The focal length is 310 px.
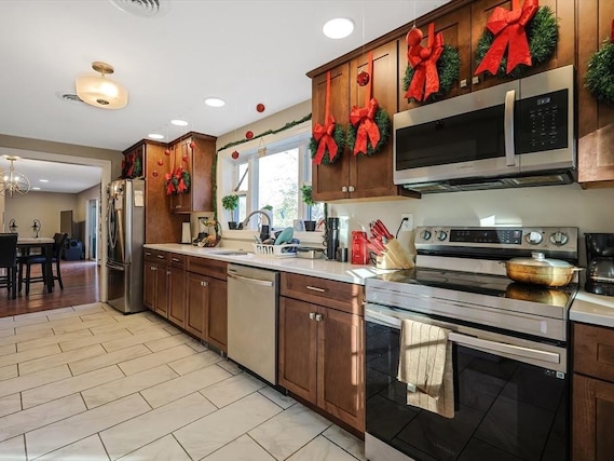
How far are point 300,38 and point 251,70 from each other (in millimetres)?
541

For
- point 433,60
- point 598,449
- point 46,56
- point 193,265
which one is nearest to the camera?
point 598,449

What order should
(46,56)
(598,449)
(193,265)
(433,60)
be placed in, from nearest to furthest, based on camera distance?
1. (598,449)
2. (433,60)
3. (46,56)
4. (193,265)

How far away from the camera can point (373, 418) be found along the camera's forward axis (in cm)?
151

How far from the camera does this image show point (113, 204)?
4.08 metres

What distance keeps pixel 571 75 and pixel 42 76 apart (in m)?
3.31

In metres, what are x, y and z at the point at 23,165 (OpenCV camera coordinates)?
(-5.92, -1.35, 6.36)

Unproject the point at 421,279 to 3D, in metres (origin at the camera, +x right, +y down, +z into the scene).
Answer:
(0.54, 0.23, 1.52)

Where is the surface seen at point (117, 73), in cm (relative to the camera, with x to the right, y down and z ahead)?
(-144, -119, 234)

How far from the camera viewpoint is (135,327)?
343 centimetres

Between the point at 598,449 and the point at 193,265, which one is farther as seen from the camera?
the point at 193,265

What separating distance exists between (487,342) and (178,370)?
2204 millimetres

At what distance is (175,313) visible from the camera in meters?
3.24

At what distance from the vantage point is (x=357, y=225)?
7.88 feet

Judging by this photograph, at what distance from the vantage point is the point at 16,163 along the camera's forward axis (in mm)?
6154

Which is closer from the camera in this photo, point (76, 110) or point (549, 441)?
point (549, 441)

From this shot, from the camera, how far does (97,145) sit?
438 cm

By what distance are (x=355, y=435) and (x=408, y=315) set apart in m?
0.82

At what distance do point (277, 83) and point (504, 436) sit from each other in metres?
2.53

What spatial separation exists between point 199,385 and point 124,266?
2368 mm

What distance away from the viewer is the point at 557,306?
41.2 inches

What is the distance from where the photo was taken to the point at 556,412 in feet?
3.46

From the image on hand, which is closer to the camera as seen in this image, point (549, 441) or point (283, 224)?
point (549, 441)
